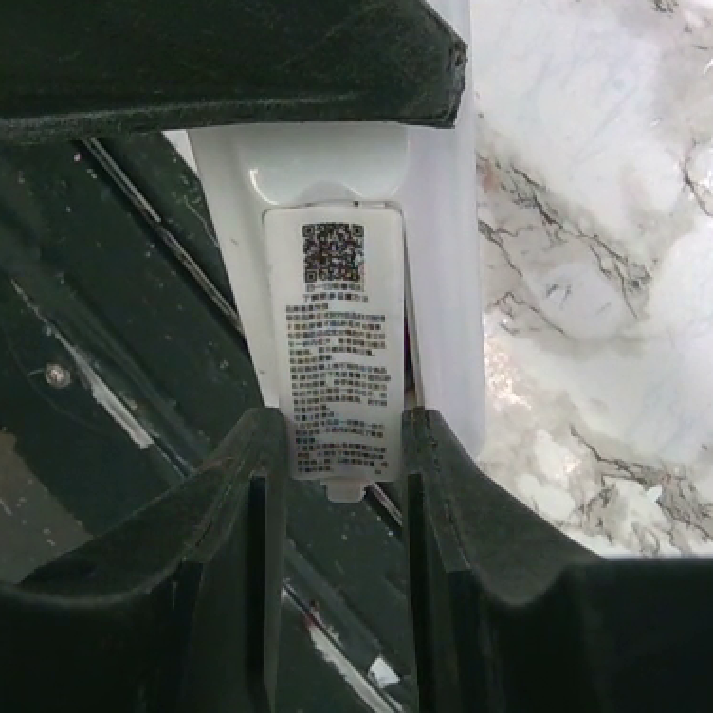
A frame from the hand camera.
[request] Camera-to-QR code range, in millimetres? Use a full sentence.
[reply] The image puts the QR code at a depth of 130 mm.
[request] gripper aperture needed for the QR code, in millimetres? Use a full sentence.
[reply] Side to side, the width of the QR code is about 10 mm.
